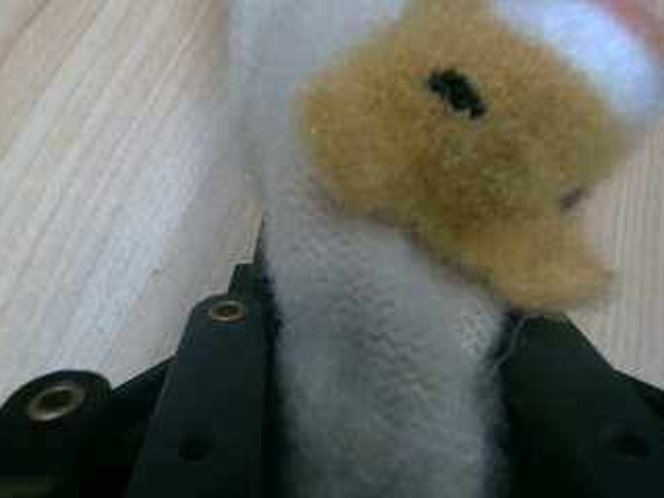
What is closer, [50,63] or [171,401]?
[171,401]

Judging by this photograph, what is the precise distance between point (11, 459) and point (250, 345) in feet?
0.105

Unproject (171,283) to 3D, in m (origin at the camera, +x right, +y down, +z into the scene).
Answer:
(-0.038, 0.008, 0.105)

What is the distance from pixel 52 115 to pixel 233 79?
50 mm

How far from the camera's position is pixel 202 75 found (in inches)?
5.01

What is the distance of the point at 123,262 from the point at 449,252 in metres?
0.077

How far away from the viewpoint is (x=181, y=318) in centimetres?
10.2

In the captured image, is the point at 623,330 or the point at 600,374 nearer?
the point at 600,374

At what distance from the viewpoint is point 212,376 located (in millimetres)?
62

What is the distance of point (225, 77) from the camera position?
0.128 metres

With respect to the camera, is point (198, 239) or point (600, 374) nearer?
point (600, 374)

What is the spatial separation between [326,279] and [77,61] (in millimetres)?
109

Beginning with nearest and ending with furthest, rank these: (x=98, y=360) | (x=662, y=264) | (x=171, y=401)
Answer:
(x=171, y=401) < (x=98, y=360) < (x=662, y=264)

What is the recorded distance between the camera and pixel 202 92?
0.125 m

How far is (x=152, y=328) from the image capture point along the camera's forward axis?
10.1cm

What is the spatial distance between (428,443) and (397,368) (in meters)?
0.011

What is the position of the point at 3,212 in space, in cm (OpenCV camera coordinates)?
(-8.1, -0.9, 10.7)

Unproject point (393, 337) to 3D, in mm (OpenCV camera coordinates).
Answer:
(9, 13, 65)

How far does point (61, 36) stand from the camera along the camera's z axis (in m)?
0.128

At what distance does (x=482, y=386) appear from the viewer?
67 mm

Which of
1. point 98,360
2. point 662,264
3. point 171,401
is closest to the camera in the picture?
point 171,401

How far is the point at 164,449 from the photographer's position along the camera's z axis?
51 mm
